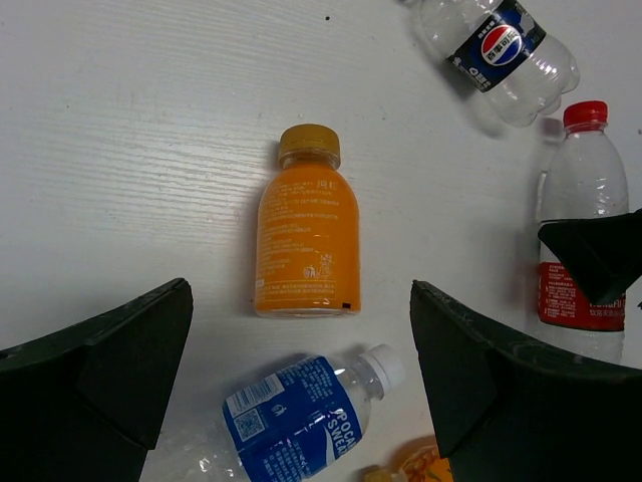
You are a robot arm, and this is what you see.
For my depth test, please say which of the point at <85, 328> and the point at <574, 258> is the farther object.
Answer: the point at <574, 258>
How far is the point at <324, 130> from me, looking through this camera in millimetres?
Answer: approximately 246 mm
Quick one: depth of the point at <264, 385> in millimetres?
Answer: approximately 235 mm
